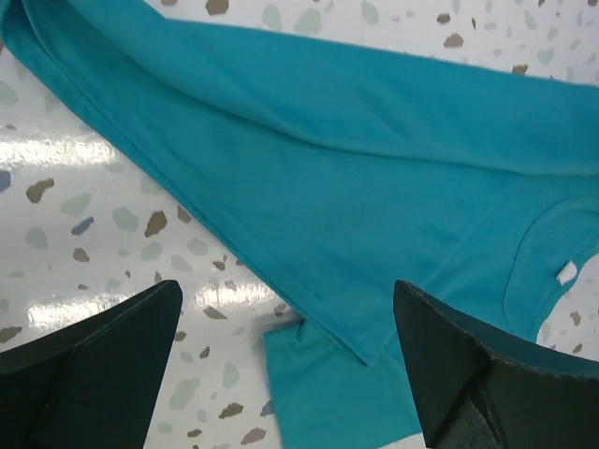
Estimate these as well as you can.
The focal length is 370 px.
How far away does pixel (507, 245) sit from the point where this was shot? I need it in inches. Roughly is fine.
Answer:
Its depth is about 14 inches.
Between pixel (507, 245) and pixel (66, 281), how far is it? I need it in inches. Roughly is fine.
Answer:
I'd say 15 inches.
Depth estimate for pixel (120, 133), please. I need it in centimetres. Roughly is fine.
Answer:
Approximately 24 centimetres.
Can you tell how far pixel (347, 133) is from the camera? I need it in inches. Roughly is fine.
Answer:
It's roughly 11 inches from the lens.
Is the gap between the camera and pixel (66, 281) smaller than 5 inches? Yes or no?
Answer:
no
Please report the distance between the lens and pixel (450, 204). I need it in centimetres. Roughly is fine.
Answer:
I'd estimate 32 centimetres.
